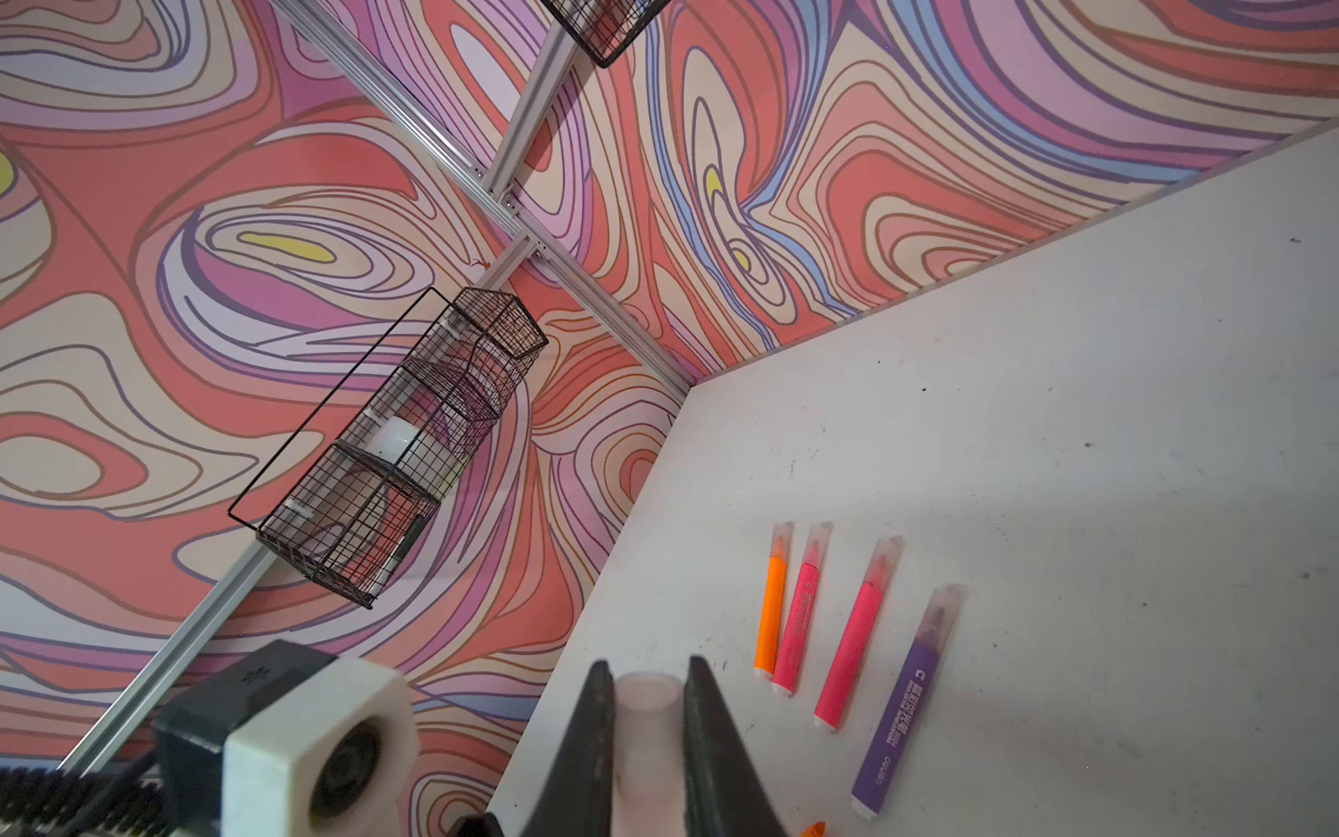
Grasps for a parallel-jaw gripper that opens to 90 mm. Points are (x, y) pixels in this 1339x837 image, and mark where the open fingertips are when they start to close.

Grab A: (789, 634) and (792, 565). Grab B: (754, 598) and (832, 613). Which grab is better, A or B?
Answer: B

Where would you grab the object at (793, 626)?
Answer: [[761, 598], [825, 603]]

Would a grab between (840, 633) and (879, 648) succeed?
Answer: Yes

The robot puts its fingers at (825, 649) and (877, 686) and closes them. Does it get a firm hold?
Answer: Yes

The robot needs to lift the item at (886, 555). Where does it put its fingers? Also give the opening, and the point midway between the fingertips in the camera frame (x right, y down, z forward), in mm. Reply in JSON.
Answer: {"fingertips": [[843, 622], [884, 638]], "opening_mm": 34, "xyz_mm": [159, 145, 344]}

